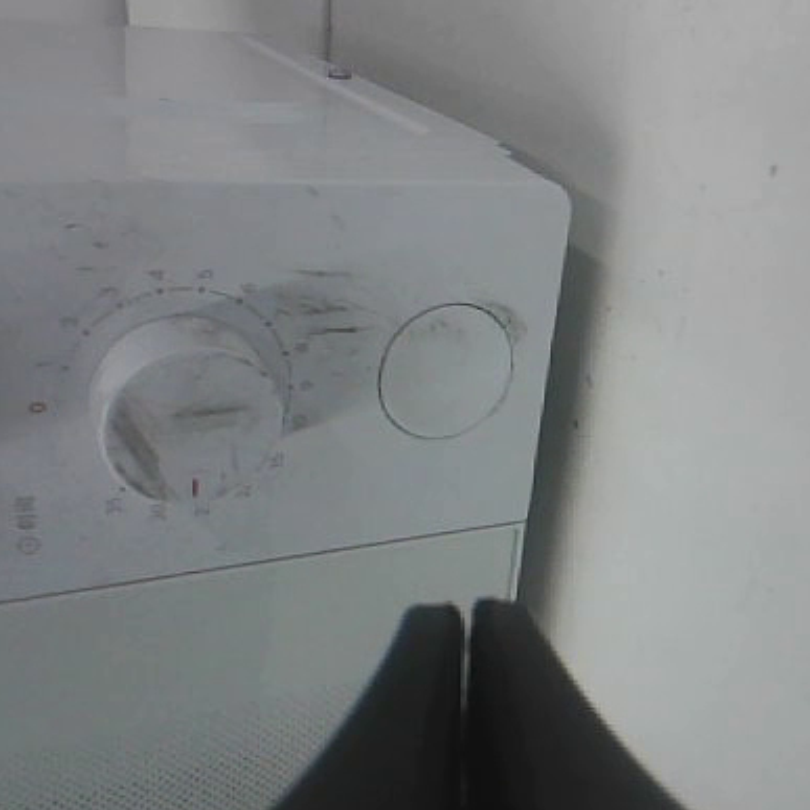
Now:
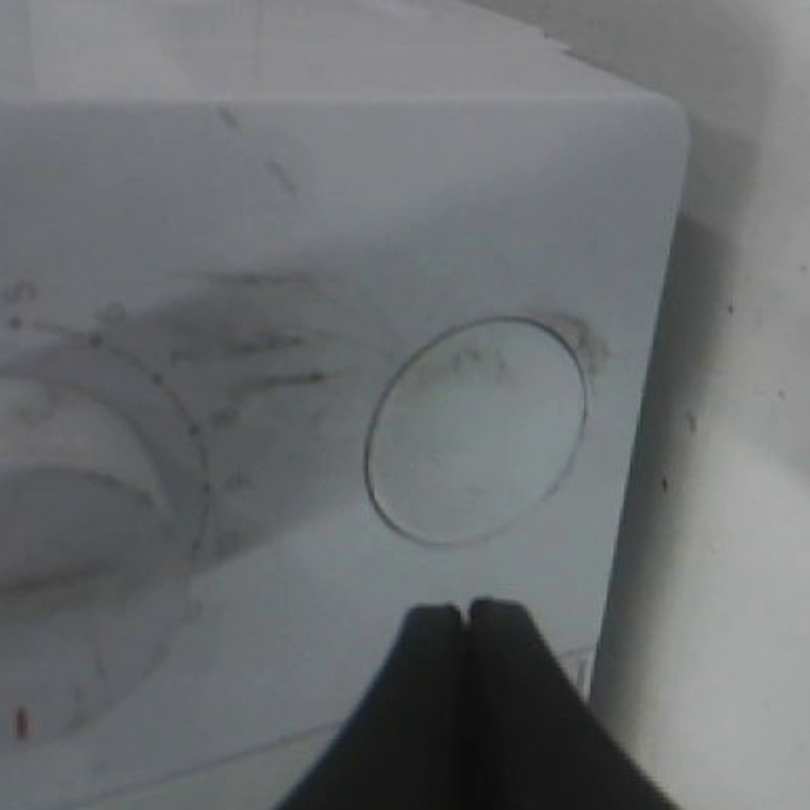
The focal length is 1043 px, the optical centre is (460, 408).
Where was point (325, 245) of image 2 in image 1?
[359, 257]
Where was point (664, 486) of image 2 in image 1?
[573, 422]
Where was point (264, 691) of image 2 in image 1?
[317, 517]
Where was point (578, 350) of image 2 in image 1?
[507, 326]
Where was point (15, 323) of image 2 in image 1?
[202, 289]
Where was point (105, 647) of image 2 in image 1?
[237, 456]
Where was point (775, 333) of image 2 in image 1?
[624, 320]
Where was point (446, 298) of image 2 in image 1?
[426, 289]
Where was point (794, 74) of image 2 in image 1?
[632, 171]
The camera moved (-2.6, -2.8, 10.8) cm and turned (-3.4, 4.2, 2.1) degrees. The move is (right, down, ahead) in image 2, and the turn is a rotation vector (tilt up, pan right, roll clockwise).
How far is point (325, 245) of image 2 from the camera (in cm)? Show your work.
Match in image 1: (359, 257)
Lens distortion: small
Without the rotation = (359, 257) rotated by (3.4, -4.2, -2.1) degrees = (273, 197)
Disparity in x = 273 - 325 = -52 px
Pixels from centre = 273 - 460 = -187 px
Depth = (focal length × move right - pixels from centre × move ahead) / disparity = (1043 × (-2.6) - (-187) × 10.8) / (-52) = (-2711.8 - (-2019.6)) / (-52) = -692.2 / (-52) = 13.3 cm
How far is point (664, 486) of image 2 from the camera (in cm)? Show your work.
Match in image 1: (573, 422)
Lens distortion: small
Without the rotation = (573, 422) rotated by (3.4, -4.2, -2.1) degrees = (495, 357)
Disparity in x = 495 - 664 = -169 px
Pixels from centre = 495 - 460 = 35 px
Depth = (focal length × move right - pixels from centre × move ahead) / disparity = (1043 × (-2.6) - 35 × 10.8) / (-169) = (-2711.8 - 378) / (-169) = -3089.8 / (-169) = 18.3 cm
